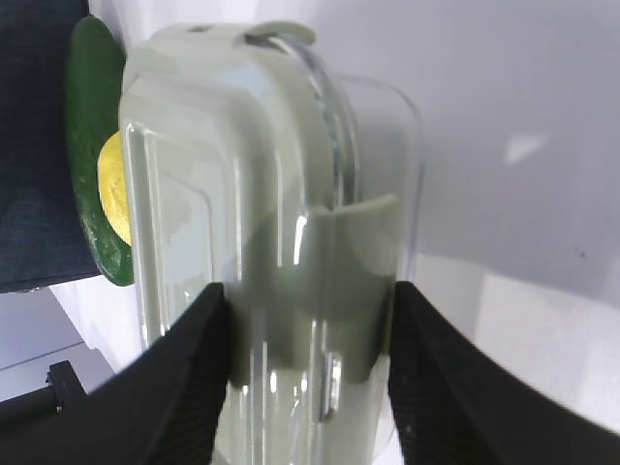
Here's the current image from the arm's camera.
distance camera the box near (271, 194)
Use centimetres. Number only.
9.4
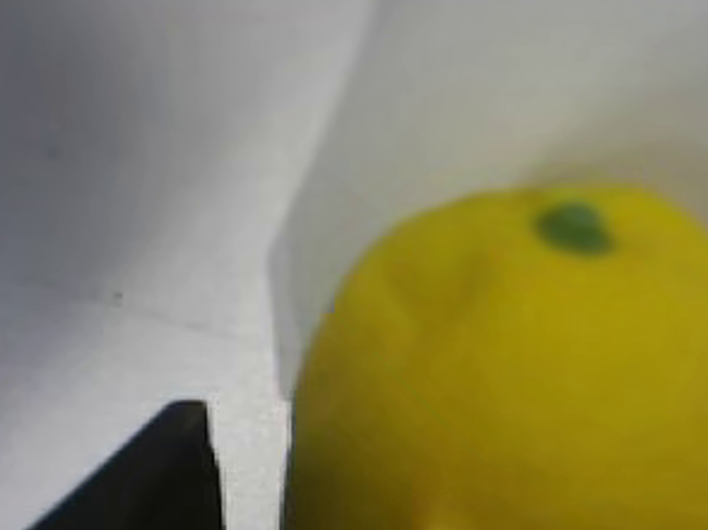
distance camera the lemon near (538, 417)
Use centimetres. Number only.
9.3
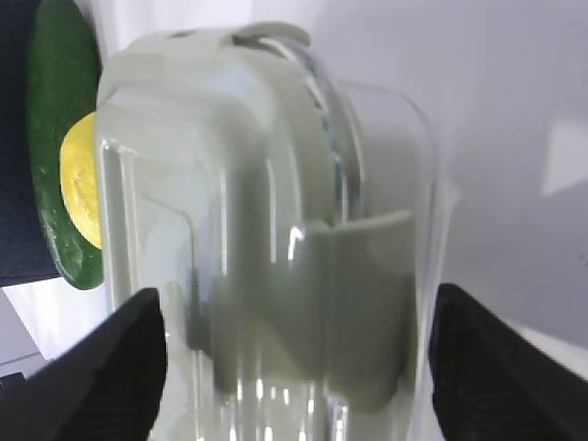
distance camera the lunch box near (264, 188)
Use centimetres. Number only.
9.1
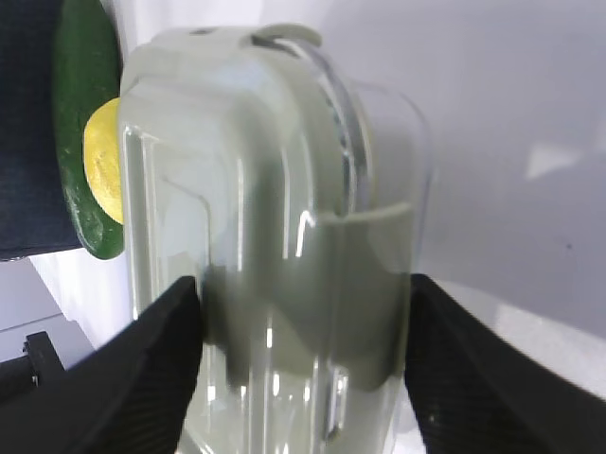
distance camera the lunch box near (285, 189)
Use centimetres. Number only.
8.9
